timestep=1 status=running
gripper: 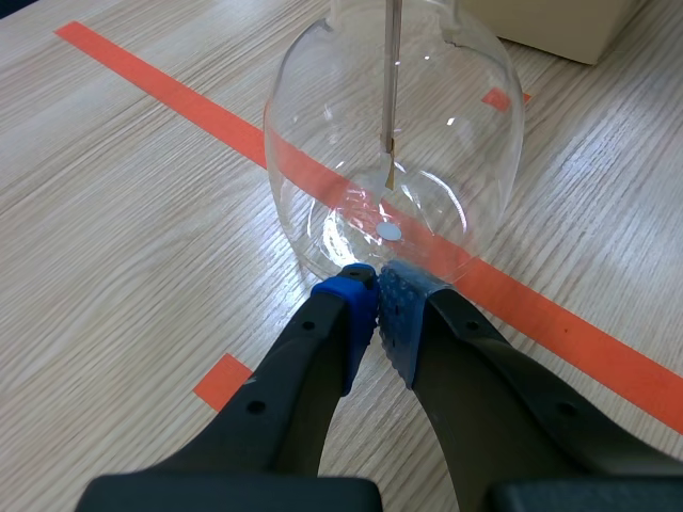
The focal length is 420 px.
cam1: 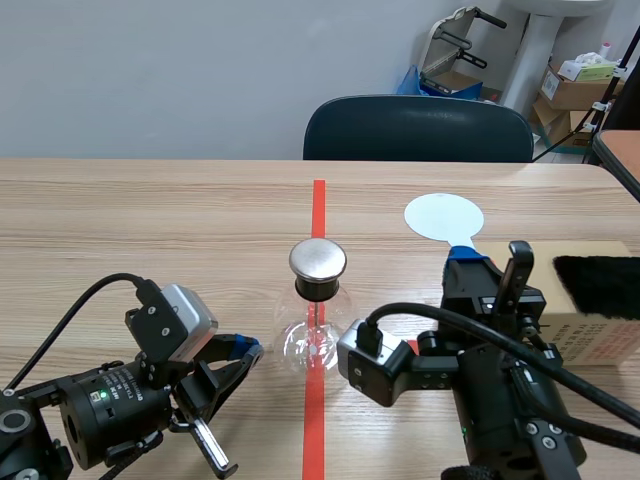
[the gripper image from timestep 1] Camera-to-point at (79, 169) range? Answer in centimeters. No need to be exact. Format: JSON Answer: {"value_cm": 24}
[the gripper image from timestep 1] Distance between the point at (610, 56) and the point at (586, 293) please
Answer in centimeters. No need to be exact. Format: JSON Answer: {"value_cm": 17}
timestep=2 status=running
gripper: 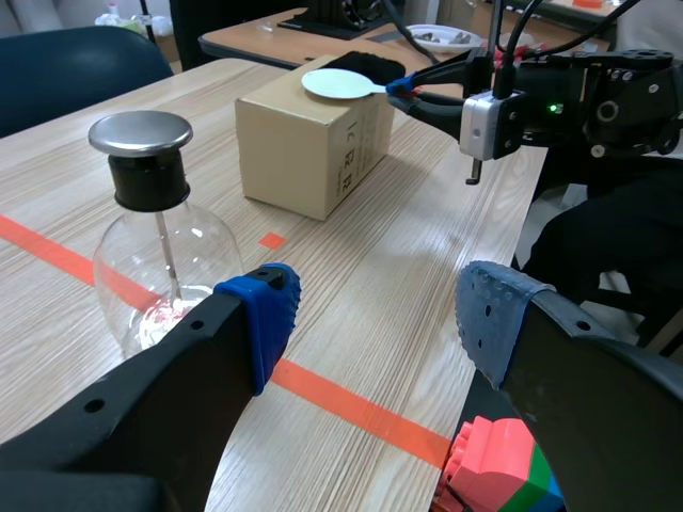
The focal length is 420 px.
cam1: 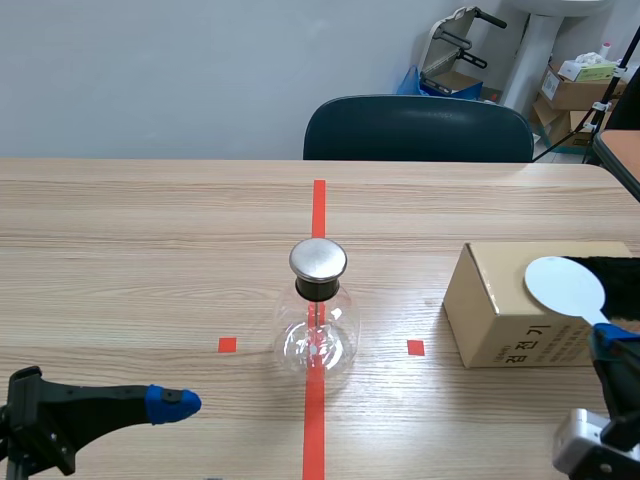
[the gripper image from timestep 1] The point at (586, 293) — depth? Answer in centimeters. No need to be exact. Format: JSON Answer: {"value_cm": 17}
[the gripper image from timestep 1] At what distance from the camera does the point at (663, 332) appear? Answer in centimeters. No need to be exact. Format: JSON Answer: {"value_cm": 16}
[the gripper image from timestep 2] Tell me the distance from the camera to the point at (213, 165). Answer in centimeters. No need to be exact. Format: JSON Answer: {"value_cm": 49}
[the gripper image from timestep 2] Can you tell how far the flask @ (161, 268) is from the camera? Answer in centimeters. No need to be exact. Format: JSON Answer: {"value_cm": 24}
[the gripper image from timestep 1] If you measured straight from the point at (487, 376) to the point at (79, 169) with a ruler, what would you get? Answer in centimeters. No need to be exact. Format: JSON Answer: {"value_cm": 26}
